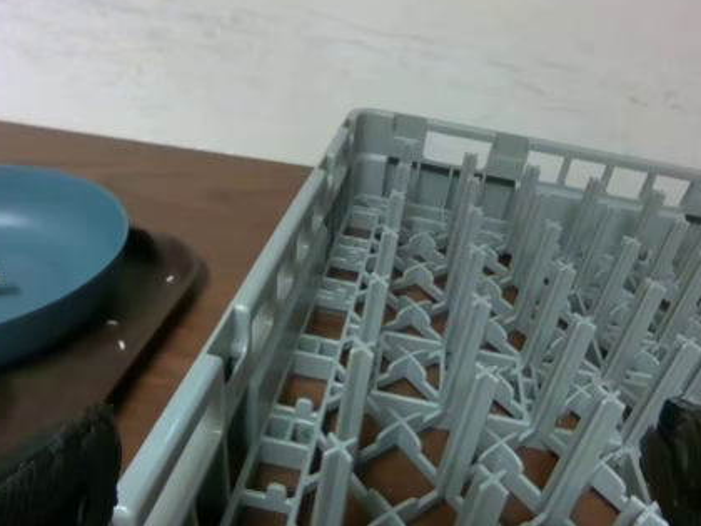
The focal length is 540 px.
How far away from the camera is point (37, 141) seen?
58.7 centimetres

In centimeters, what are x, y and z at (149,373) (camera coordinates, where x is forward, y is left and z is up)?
(33.2, 12.0, -6.6)

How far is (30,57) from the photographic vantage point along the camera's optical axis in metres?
0.588

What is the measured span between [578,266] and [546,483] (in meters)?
0.243

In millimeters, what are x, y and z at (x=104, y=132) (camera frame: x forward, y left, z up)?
(624, 279, 149)

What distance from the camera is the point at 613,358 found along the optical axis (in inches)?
13.38

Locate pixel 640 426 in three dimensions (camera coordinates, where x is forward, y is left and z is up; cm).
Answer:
(29.2, -16.0, -9.0)

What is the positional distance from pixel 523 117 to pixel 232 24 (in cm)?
32.0

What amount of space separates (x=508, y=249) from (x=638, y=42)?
26.0 centimetres

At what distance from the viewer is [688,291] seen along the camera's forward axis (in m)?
0.365

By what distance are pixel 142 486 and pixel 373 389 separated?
175 millimetres

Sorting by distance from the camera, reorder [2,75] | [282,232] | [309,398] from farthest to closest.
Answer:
[2,75] > [309,398] > [282,232]

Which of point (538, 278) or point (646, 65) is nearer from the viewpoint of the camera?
point (538, 278)

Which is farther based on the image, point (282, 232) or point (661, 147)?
point (661, 147)

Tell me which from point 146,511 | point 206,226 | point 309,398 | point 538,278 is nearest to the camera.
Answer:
point 146,511

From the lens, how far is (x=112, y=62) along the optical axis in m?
0.581

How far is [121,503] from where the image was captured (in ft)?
0.498

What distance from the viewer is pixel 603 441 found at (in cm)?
22.8

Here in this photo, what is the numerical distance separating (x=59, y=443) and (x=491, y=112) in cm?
56.6

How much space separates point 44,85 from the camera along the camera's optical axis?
601mm

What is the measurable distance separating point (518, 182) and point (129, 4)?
42.9cm

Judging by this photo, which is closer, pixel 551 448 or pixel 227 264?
pixel 551 448

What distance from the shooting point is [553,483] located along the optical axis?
0.258m
